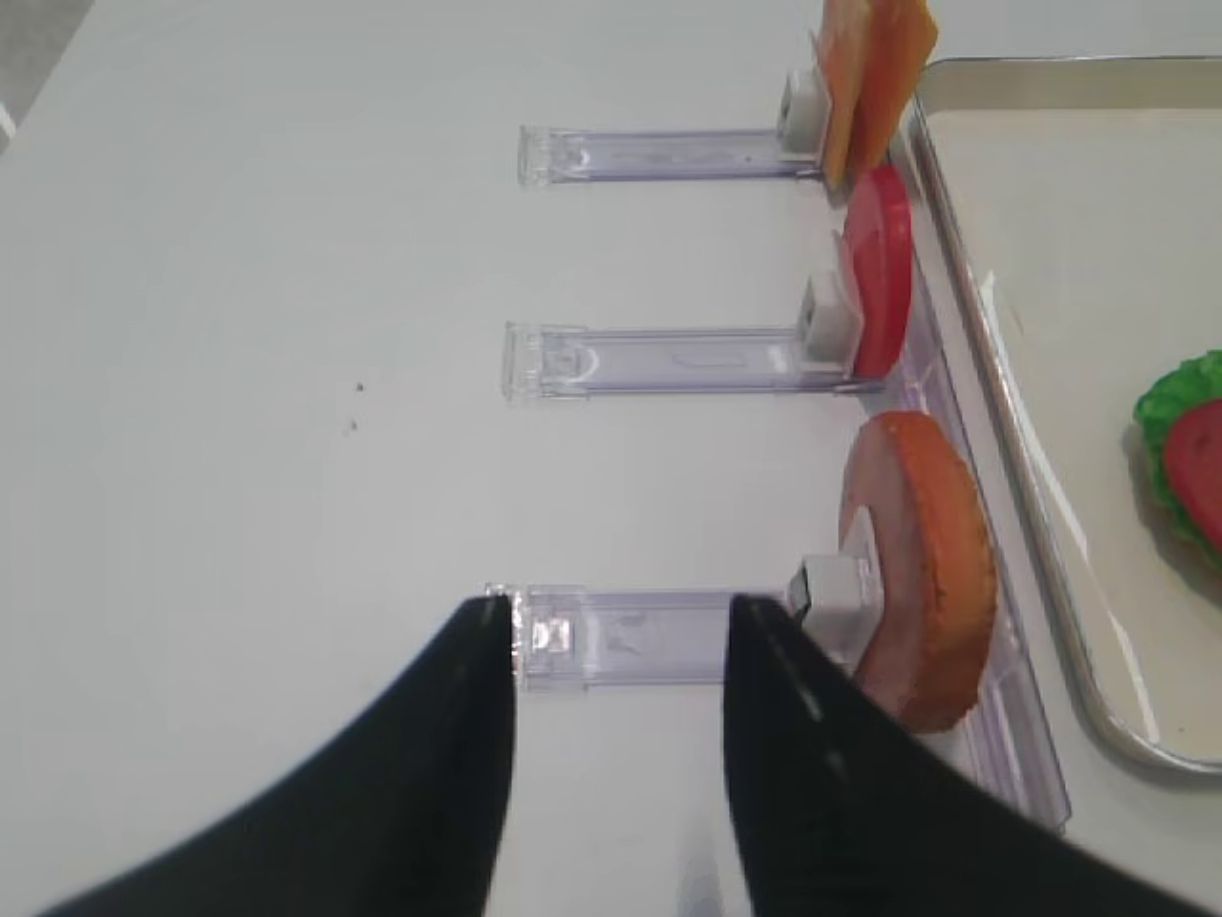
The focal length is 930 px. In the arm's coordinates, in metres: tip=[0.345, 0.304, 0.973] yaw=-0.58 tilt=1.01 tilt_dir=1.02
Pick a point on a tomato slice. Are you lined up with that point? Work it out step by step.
Tomato slice: at (881, 220)
Where the gripper would land, going straight down: (650, 910)
Gap right in the image ≈ 0.093 m
Gap up in the image ≈ 0.213 m
Image right, in the arm's axes = (cos(yaw), sin(yaw)) = (cos(-0.58), sin(-0.58)) = (0.836, -0.548)
Image up, in the arm's axes = (-sin(yaw), cos(yaw)) = (0.548, 0.836)
Move = gap right × image right + gap up × image up = 0.093 × (0.836, -0.548) + 0.213 × (0.548, 0.836) = (0.194, 0.127) m
New position = tip + move = (0.345, 0.304) + (0.194, 0.127) = (0.539, 0.431) m
Distance to move = √(0.194² + 0.127²) = 0.232 m
Lined up (within 0.02 m)? 0.232 ≥ 0.02, so no
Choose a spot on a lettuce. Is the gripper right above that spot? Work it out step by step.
Lettuce: at (1194, 383)
Where the gripper would land, going straight down: (650, 910)
Gap right in the image ≈ 0.217 m
Gap up in the image ≈ 0.177 m
Image right, in the arm's axes = (cos(yaw), sin(yaw)) = (cos(-0.58), sin(-0.58)) = (0.836, -0.548)
Image up, in the arm's axes = (-sin(yaw), cos(yaw)) = (0.548, 0.836)
Move = gap right × image right + gap up × image up = 0.217 × (0.836, -0.548) + 0.177 × (0.548, 0.836) = (0.278, 0.029) m
New position = tip + move = (0.345, 0.304) + (0.278, 0.029) = (0.623, 0.333) m
Distance to move = √(0.278² + 0.029²) = 0.280 m
Lined up (within 0.02 m)? 0.280 ≥ 0.02, so no
